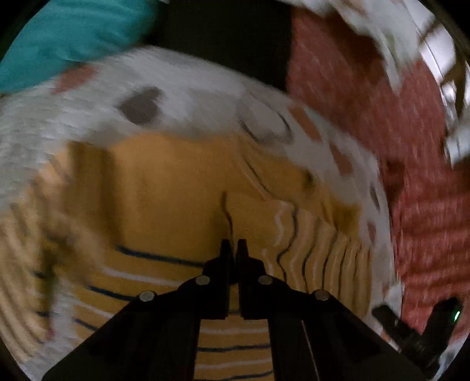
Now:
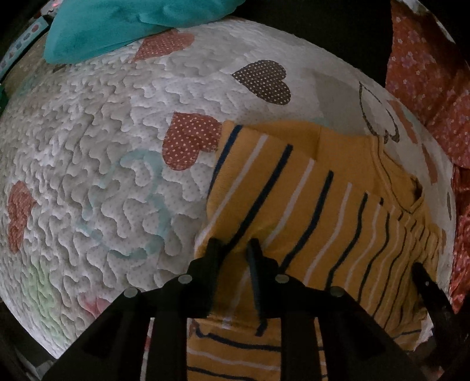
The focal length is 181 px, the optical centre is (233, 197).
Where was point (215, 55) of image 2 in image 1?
[106, 87]
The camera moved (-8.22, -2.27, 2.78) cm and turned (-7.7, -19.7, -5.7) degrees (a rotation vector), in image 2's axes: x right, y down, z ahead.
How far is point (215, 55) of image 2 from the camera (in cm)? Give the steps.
Same point in image 1: (106, 87)
Lens distortion: too large to triangulate
Depth ≈ 18.4 cm
